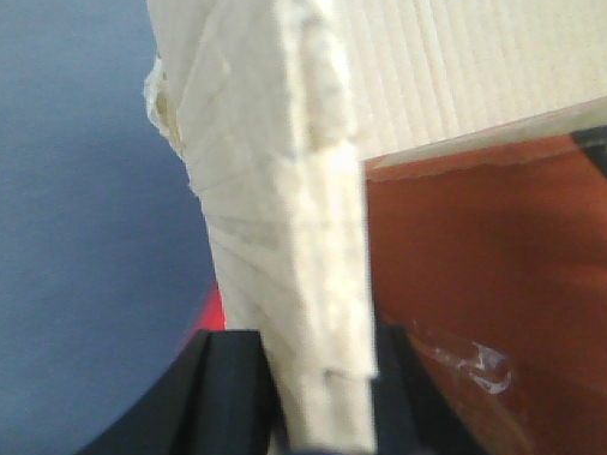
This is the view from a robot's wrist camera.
How far does the reddish-brown panel at <496, 295> lie from the point of view of this shot?
[A] 23 cm
[B] 9 cm
[C] 37 cm
[D] 15 cm
=> D
Tell me the distance between the reddish-brown panel at <496, 295> and the cardboard box at <496, 31>.
[A] 18 cm
[B] 4 cm
[C] 36 cm
[D] 9 cm
=> A
Given 7.5 cm, is the surface at <558, 329> nearer the camera than that?
[A] No
[B] Yes
=> A
please estimate depth for the cardboard box at <496, 31>
[A] 50 cm
[B] 89 cm
[C] 16 cm
[D] 28 cm
=> D
What's the camera's distance to the surface at <299, 335>?
[A] 3 cm
[B] 5 cm
[C] 8 cm
[D] 13 cm
=> C
